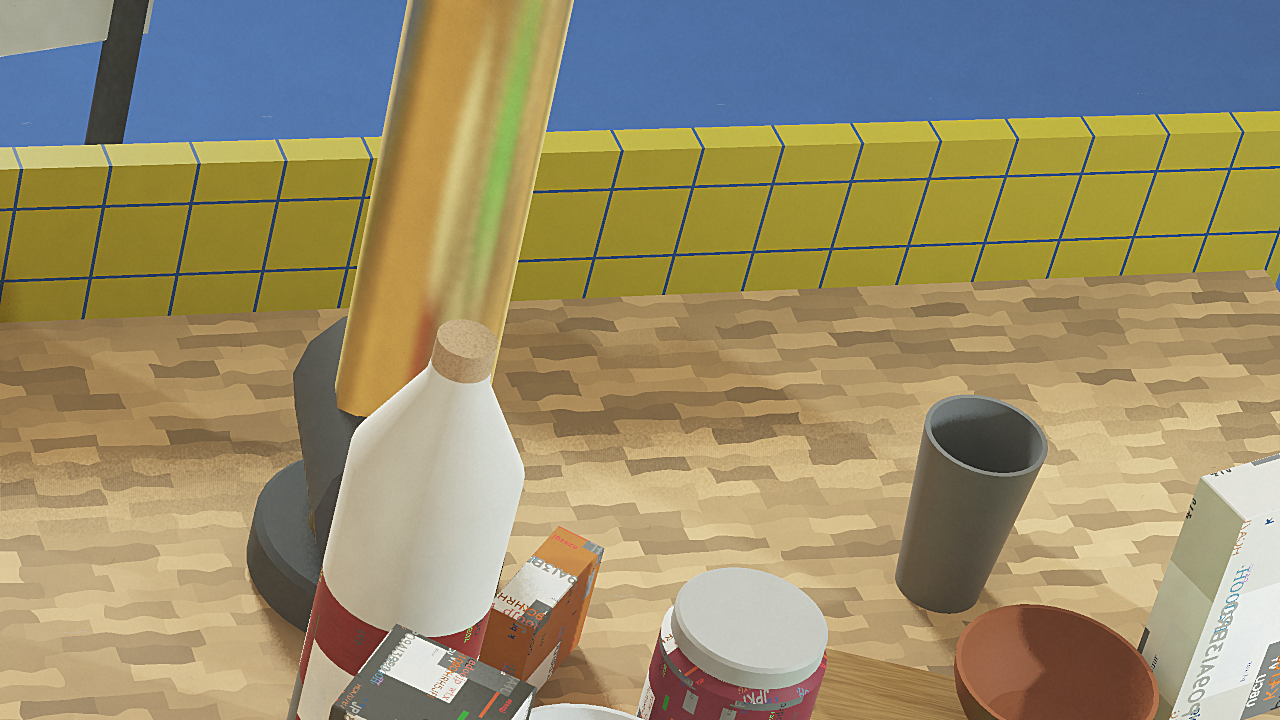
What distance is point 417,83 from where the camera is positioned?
2518mm

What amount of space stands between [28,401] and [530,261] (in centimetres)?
32.8

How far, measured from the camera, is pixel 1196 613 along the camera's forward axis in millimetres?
2729

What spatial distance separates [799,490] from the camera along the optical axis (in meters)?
2.894

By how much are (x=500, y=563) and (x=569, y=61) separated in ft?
7.878

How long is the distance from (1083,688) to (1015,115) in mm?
2213

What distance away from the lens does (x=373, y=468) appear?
2.446m

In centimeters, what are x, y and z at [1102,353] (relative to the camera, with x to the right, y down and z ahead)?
(28.3, -0.4, 306.3)

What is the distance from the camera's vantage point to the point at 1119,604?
287.5 cm

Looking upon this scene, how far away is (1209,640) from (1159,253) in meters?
0.449

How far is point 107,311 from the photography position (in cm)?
287.9

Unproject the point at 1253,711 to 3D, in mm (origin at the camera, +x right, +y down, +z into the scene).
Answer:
(346, 198, 2817)

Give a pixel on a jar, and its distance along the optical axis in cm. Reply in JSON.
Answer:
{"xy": [737, 651], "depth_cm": 260.2}

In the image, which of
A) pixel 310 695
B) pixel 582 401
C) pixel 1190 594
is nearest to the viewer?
pixel 310 695

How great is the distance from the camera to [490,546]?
246.8 centimetres

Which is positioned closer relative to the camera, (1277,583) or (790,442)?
(1277,583)

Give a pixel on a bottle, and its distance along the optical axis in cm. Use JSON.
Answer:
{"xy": [416, 521], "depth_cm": 244.0}

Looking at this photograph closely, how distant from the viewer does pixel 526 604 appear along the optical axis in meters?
2.653

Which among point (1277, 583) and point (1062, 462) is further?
point (1062, 462)
